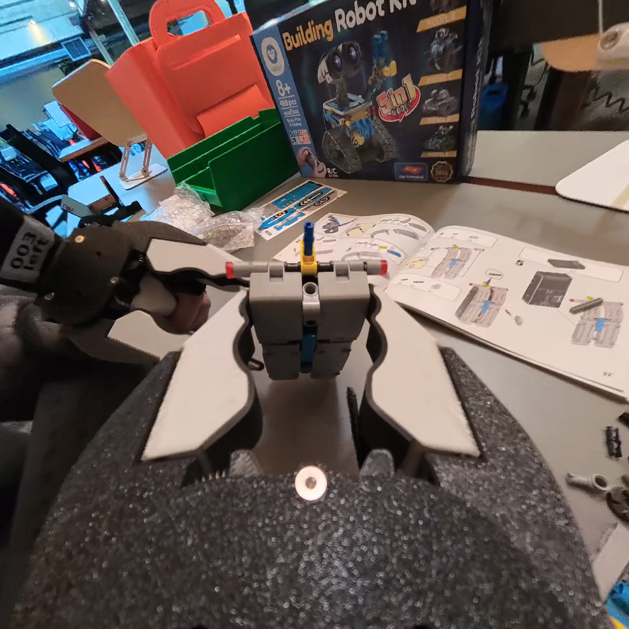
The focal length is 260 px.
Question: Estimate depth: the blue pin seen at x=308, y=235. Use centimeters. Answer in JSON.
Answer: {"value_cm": 12.3}

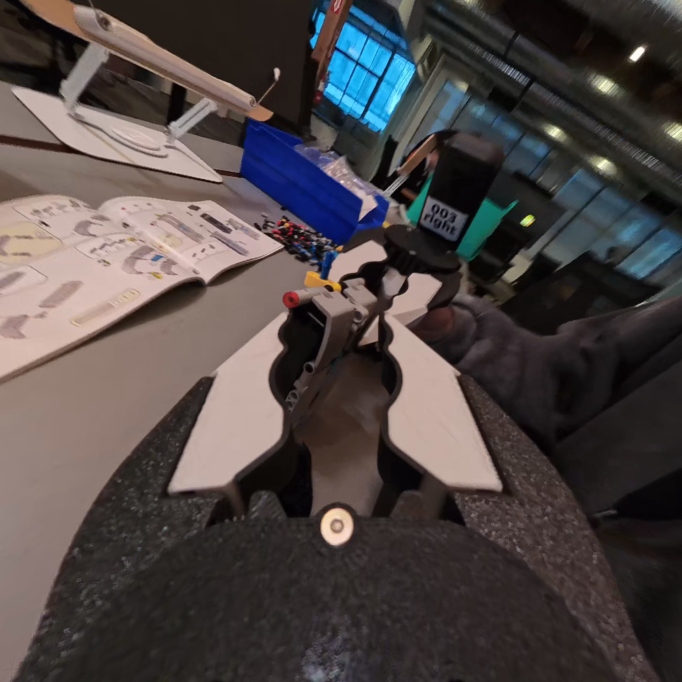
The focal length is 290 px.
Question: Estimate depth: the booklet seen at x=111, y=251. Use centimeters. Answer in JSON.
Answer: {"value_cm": 23.2}

